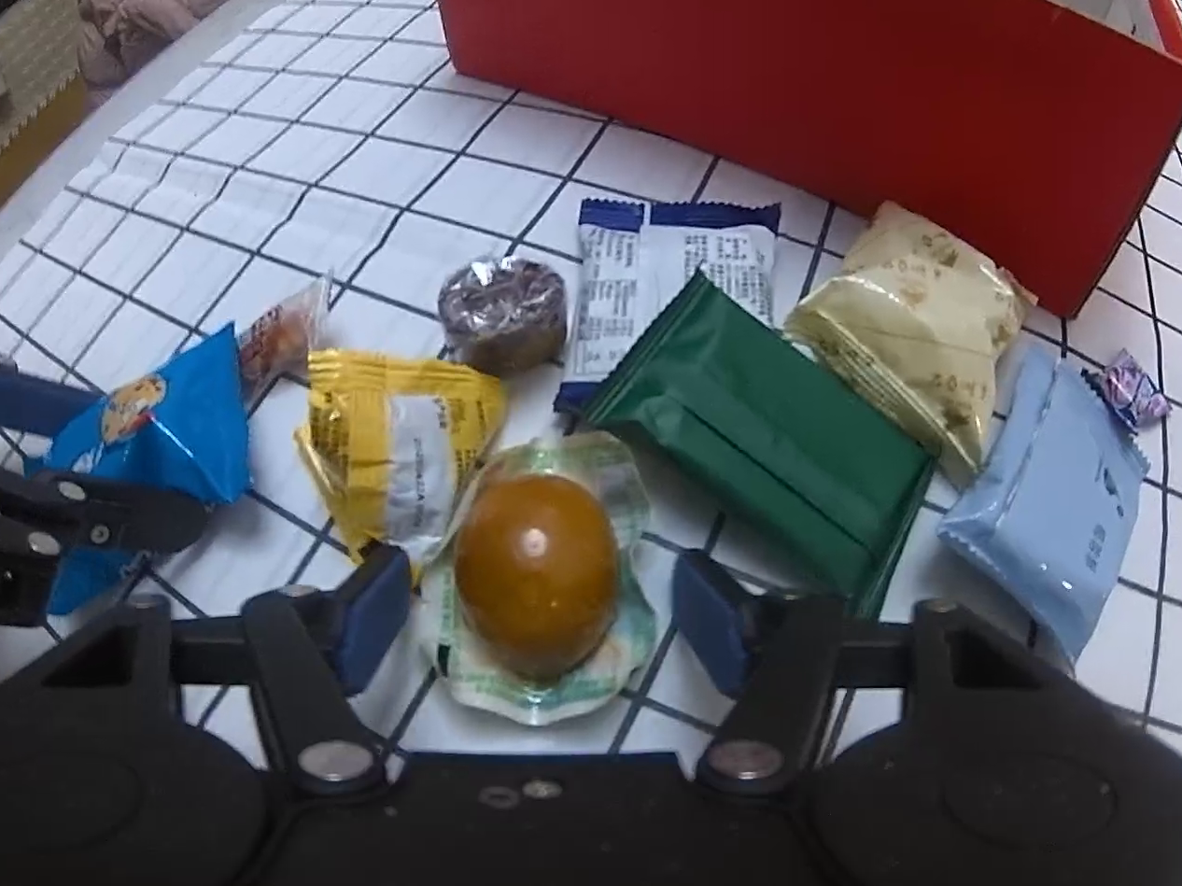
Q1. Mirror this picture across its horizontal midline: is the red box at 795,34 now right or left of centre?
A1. Right.

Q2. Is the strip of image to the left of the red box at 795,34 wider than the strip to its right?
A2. Yes.

